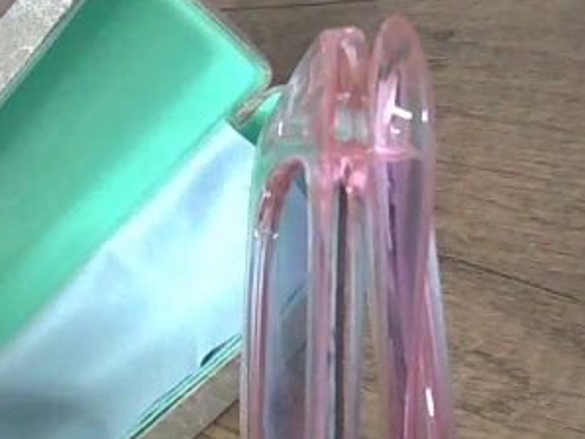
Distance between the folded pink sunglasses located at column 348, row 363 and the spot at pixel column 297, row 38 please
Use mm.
My estimate is 181 millimetres.
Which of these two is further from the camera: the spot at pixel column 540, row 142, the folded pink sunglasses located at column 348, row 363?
The spot at pixel column 540, row 142 is further away.
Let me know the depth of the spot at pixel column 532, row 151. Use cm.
Estimated at 18.9 centimetres.
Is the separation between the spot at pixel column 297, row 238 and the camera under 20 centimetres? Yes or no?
yes
